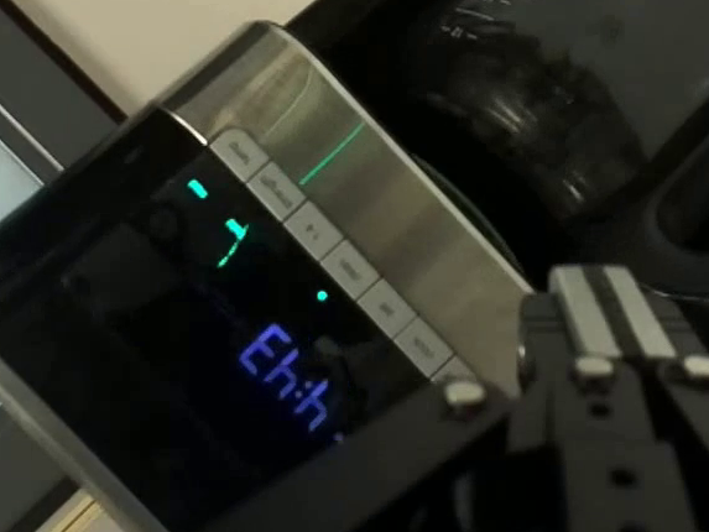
### Find the depth of the surface at (358, 422).
I'd say 27.5 cm.

### The surface at (606, 382) or the surface at (188, 123), farther from camera?
My answer is the surface at (188, 123).

### Between the surface at (573, 459) and the surface at (188, 123), what's the distance?
My estimate is 20.7 cm.

### Distance from camera: which is greater, the surface at (573, 459) or the surface at (434, 9)?
The surface at (434, 9) sits farther back.

### What's the range from the camera to the surface at (568, 235)?
32.1 cm.

### Can you measure the surface at (606, 382) to the surface at (434, 9)?
Roughly 27.2 cm in a straight line.

